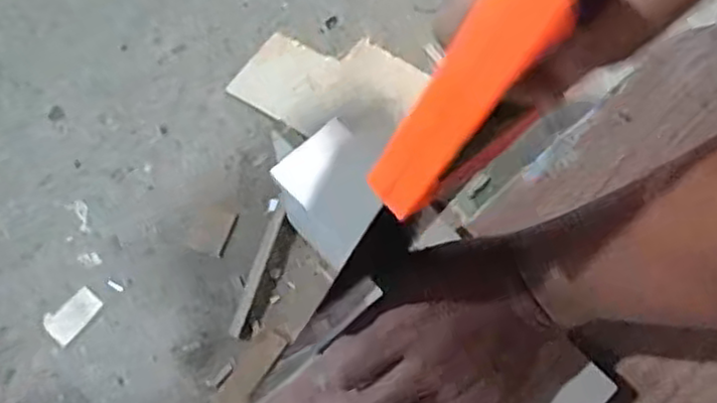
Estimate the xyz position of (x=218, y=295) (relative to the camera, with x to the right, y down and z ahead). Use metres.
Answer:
(-0.227, 0.152, 1.169)

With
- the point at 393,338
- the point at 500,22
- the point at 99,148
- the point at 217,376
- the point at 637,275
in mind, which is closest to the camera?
the point at 500,22

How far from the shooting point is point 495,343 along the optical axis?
37.5 cm

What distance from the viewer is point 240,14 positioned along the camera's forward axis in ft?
4.469

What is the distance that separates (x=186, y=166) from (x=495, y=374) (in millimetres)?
963

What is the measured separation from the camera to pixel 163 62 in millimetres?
1319

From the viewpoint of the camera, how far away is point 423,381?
1.204 feet

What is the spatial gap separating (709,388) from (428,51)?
3.283 ft

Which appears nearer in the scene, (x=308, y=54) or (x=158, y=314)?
(x=158, y=314)

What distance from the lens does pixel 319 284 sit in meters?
1.180

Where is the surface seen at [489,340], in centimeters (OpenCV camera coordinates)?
(6.8, 7.1, 37.3)

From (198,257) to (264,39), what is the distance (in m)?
0.427

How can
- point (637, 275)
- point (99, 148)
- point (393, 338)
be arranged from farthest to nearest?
point (99, 148), point (393, 338), point (637, 275)

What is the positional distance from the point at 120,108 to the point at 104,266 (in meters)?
0.291

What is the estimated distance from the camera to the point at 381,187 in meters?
0.284

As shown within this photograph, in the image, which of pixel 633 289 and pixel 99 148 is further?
pixel 99 148

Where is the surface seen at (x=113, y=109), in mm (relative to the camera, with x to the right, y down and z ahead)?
(-436, -164, 1288)

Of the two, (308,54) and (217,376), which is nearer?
(217,376)

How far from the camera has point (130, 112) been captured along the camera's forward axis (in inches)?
50.67

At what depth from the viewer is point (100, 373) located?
1115 millimetres

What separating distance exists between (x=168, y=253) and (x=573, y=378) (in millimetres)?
904

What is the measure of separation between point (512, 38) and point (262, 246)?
1006 mm

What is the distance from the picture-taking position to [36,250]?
1183 millimetres
